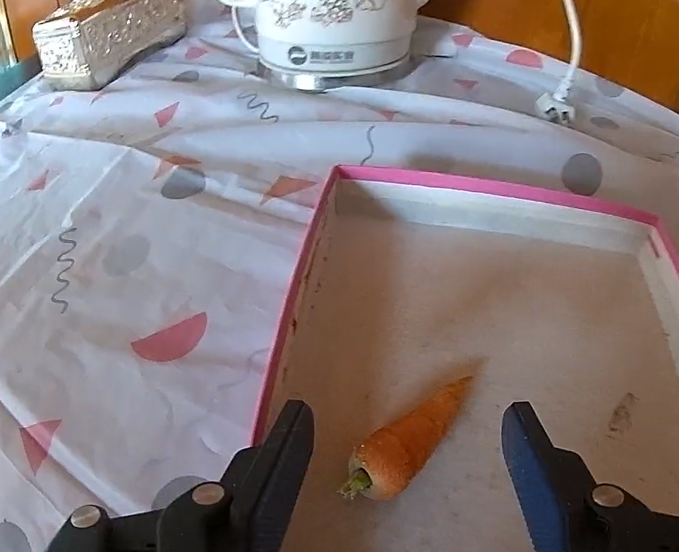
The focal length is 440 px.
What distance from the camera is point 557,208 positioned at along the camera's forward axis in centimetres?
21.0

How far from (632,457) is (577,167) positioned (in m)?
0.195

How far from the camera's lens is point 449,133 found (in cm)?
27.1

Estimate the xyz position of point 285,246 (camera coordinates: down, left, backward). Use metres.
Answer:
(-0.015, 0.028, -0.224)

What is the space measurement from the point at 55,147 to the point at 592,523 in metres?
0.427

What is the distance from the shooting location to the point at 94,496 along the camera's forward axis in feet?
0.441

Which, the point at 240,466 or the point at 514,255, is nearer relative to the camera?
the point at 240,466

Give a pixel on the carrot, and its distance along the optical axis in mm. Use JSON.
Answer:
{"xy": [411, 438], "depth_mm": 134}

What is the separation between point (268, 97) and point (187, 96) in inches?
3.11

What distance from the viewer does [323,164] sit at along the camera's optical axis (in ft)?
0.891

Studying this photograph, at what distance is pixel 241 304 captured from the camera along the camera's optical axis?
0.653ft

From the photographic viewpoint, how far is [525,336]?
18.0 centimetres

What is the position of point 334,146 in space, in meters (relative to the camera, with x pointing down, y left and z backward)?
(-0.084, 0.004, -0.275)

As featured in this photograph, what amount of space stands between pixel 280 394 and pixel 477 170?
19.3cm

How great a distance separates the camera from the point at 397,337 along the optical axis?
0.181 meters

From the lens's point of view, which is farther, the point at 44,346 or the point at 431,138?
the point at 431,138

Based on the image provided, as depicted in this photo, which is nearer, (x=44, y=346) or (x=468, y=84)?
(x=44, y=346)

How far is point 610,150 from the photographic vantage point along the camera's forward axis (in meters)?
0.253

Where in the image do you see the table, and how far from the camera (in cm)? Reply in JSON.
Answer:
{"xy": [77, 254], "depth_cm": 22.6}
